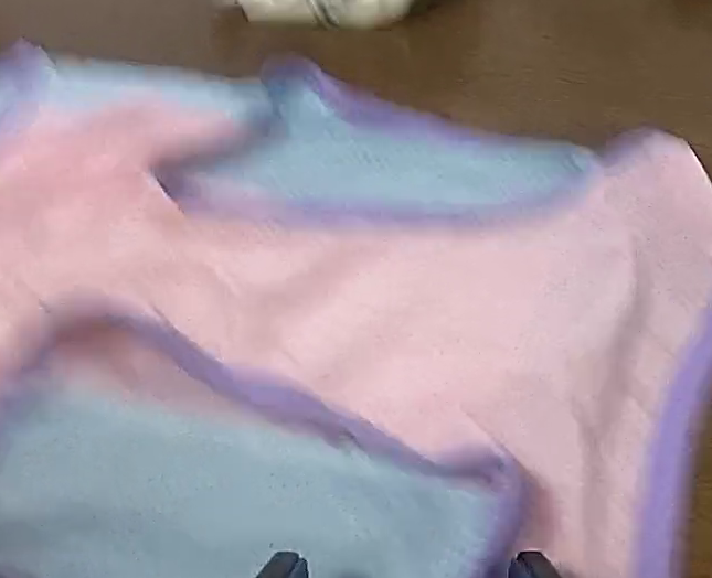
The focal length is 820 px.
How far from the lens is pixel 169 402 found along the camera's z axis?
22.1 centimetres

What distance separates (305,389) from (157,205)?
0.366 feet

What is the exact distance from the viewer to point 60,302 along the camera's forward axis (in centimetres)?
25.8

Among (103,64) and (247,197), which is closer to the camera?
(247,197)

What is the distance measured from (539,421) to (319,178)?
13.9 cm

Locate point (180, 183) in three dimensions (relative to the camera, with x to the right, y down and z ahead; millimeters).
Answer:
(-66, -40, 306)

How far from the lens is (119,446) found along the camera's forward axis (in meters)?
0.211

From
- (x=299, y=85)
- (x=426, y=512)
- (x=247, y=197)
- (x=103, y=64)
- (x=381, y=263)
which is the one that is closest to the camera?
(x=426, y=512)

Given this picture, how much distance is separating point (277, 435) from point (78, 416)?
5.9 cm

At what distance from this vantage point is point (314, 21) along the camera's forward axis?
452 mm

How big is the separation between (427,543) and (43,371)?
12.8 centimetres

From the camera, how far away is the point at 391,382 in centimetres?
21.8

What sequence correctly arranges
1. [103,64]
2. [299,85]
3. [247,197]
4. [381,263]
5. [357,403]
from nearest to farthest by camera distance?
[357,403] < [381,263] < [247,197] < [299,85] < [103,64]

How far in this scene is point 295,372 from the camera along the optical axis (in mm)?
225

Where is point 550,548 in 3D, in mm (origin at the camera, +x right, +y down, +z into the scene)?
(43, 57, 173)

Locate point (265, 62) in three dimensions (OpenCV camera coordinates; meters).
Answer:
(-0.046, -0.115, 0.408)

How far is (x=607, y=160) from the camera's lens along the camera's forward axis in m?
0.305

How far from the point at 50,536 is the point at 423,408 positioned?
101 mm

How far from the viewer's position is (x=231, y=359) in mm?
230

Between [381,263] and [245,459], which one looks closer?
[245,459]

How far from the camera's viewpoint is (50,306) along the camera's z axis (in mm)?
257

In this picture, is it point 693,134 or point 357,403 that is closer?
point 357,403
